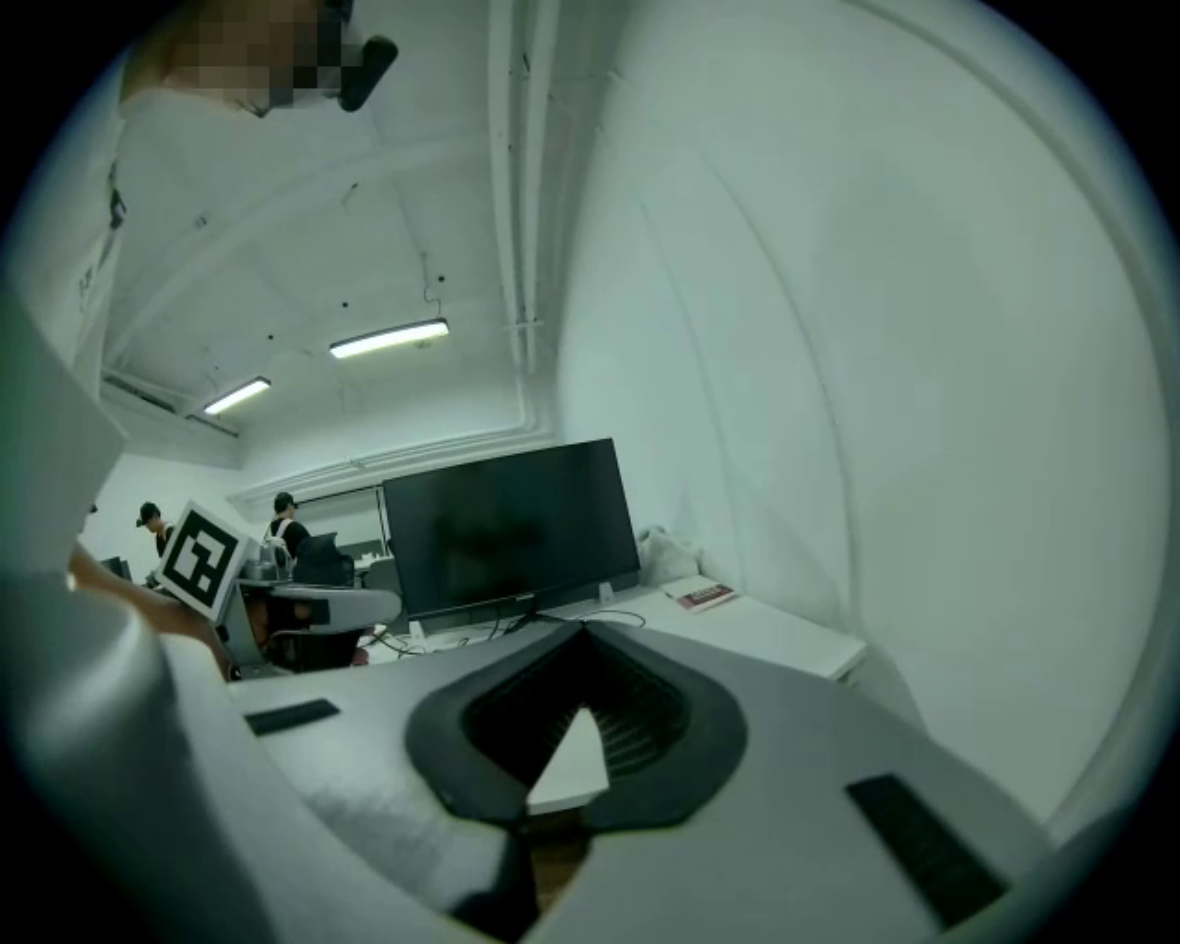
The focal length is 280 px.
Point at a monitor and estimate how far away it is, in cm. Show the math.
Pixel: (509, 524)
Opposite edges: (495, 457), (522, 595)
Span in pixels = √((522 − 495)² + (595 − 457)²) = 141 px
Actual span ≈ 33.7 cm
Distance = focal length × actual span ÷ span in pixels = 280 × 33.7 ÷ 141 = 66.9 cm
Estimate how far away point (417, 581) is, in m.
0.578
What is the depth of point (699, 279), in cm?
59.3
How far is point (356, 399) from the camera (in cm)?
264.5
